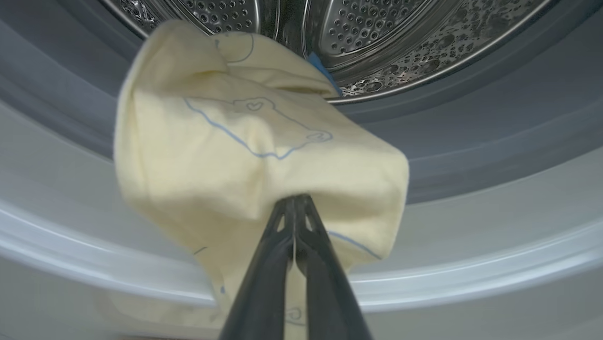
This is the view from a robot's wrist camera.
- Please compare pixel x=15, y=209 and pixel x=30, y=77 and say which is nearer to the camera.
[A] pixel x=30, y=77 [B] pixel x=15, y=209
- A
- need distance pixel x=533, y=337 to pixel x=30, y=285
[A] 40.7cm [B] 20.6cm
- A
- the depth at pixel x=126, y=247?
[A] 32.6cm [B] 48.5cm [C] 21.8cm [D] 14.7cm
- D
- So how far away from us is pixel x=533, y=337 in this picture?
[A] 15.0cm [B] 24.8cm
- B
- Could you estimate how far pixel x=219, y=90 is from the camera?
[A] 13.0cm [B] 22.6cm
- A
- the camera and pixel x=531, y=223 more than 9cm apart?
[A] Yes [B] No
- A
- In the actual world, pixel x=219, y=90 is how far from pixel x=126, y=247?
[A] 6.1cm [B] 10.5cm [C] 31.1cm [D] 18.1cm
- B
